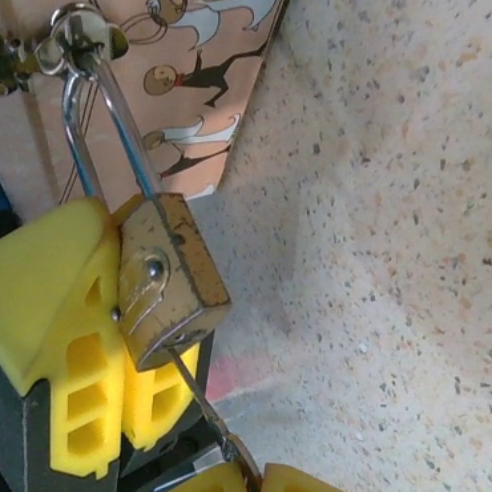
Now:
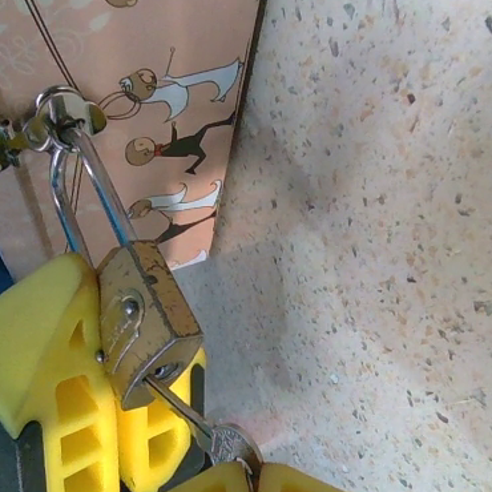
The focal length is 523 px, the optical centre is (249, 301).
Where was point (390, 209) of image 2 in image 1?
[476, 177]
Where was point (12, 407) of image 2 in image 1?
moved
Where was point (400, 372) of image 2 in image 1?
[451, 357]
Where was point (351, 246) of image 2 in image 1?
[413, 212]
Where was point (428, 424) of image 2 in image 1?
[476, 416]
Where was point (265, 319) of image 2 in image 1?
[285, 272]
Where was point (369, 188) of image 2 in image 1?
[451, 148]
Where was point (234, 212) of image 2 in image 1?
[263, 151]
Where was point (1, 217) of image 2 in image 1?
[3, 142]
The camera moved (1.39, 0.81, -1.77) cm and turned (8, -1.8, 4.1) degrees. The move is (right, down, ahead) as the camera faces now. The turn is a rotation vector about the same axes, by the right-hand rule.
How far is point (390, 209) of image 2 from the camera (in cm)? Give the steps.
Same point in image 1: (476, 177)
Lens distortion: small
With the camera's turn undone = (476, 177) rotated by (-8, 1.8, -4.1) degrees = (483, 235)
Parallax in x = 483 - 390 = 93 px
Pixels from centre = 483 - 249 = 234 px
Depth = (focal length · move right - pixels from centre · move ahead) / parallax = (523 · 1.39 - 234 · (-1.77)) / 93 = (726.97 - (-414.18)) / 93 = 1141.15 / 93 = 12.3 cm
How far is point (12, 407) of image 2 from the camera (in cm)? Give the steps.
Same point in image 1: it moved, so can't triangulate
Estimated depth ≈ 10.6 cm
